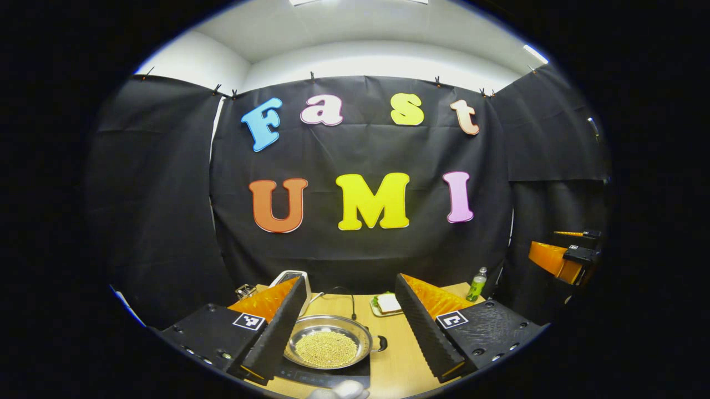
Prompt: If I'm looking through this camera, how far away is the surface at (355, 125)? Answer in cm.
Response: That's 80.7 centimeters.

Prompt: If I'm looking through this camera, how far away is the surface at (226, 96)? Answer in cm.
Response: That's 71.8 centimeters.

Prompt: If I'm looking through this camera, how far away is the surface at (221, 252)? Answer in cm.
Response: That's 77.2 centimeters.

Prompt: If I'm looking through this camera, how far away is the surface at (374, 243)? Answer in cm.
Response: That's 82.0 centimeters.

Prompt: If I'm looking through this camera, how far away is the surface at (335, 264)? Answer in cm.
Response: That's 81.4 centimeters.

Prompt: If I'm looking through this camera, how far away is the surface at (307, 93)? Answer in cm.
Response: That's 79.7 centimeters.

